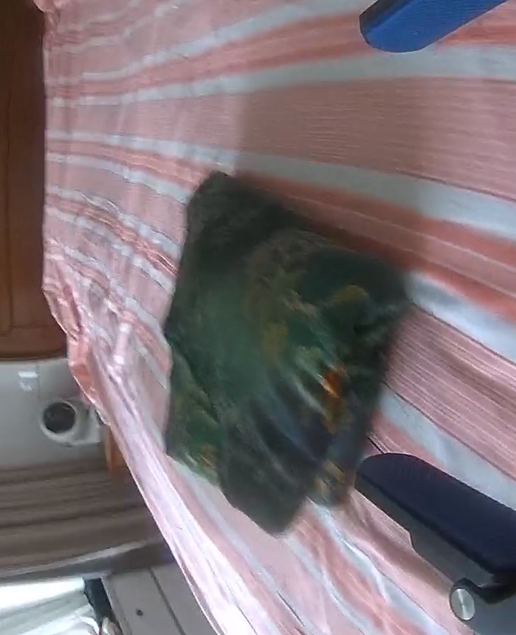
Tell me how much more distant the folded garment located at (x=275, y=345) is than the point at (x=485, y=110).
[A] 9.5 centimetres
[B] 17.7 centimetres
[A] 9.5 centimetres
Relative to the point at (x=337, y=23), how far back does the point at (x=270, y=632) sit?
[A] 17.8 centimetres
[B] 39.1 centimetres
[A] 17.8 centimetres
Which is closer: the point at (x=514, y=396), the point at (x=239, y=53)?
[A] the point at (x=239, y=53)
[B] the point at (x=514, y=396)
[B] the point at (x=514, y=396)
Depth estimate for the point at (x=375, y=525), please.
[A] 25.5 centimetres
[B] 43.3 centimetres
[B] 43.3 centimetres
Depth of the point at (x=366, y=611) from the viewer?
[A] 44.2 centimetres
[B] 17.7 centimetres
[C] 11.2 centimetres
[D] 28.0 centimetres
[A] 44.2 centimetres
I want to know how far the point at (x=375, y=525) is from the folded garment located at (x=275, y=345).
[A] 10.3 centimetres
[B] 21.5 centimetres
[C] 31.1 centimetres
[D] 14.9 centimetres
[B] 21.5 centimetres
